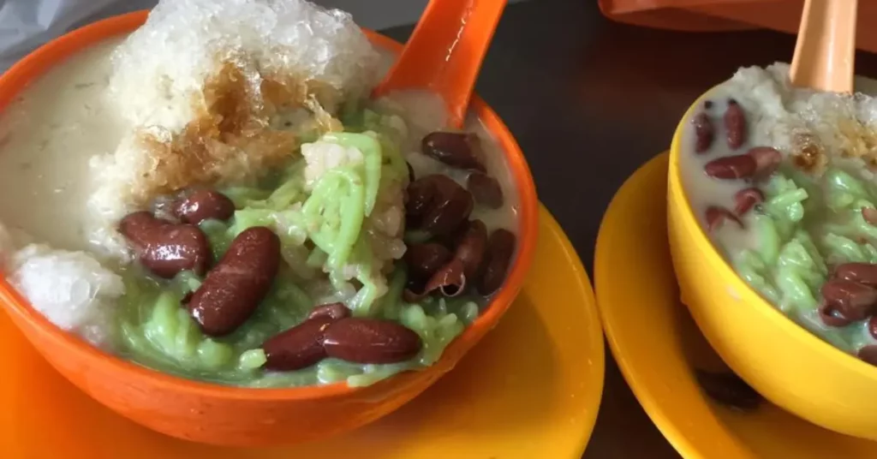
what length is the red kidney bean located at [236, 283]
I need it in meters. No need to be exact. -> The true length of the red kidney bean located at [236, 283], not its pixel size, is 0.02 meters.
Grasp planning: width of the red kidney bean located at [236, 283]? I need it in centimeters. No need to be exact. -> The red kidney bean located at [236, 283] has a width of 1 centimeter.
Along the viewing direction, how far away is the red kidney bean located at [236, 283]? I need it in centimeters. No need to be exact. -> The depth of the red kidney bean located at [236, 283] is 22 centimeters.
